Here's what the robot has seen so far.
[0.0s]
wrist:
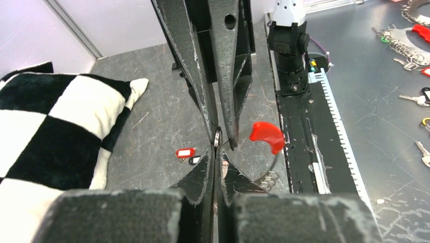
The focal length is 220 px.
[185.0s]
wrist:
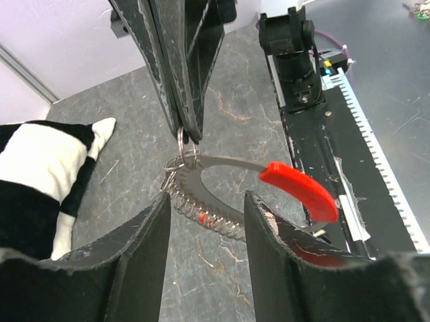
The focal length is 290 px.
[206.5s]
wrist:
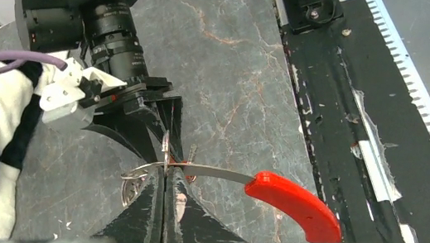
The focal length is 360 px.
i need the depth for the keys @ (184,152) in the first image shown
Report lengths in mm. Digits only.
533

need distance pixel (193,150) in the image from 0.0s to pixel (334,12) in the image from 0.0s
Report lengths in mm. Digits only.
628

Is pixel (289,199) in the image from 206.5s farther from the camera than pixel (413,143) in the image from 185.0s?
no

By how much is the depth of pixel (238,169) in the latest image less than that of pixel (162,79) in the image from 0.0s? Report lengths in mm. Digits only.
293

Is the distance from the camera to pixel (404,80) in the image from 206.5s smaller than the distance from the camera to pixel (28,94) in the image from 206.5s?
yes

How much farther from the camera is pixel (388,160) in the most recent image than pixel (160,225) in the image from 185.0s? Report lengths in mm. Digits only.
272

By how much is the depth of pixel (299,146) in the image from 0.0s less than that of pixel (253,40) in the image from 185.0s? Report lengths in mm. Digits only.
257

